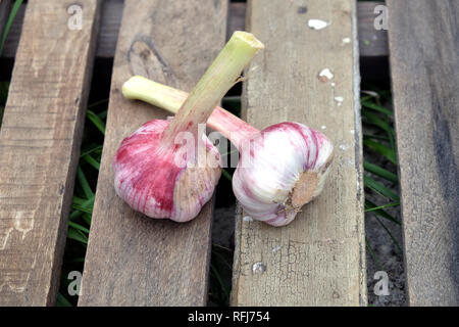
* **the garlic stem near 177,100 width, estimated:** 0.011 meters
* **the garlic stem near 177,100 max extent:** 0.074 meters
